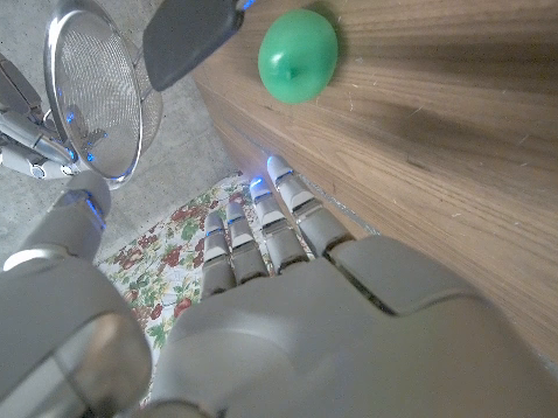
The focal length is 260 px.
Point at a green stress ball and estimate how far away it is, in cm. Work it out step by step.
Position in the image: (299, 44)
Opposite edges: (262, 44), (333, 68)
Apparent size = sqrt((333 - 262)**2 + (68 - 44)**2) = 75 px
Physical size ~ 6.3 cm
Depth = focal length * physical size / apparent size = 260 * 6.3 / 75 = 21.8 cm
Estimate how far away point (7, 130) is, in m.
0.223
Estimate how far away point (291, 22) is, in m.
0.211
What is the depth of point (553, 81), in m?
0.125
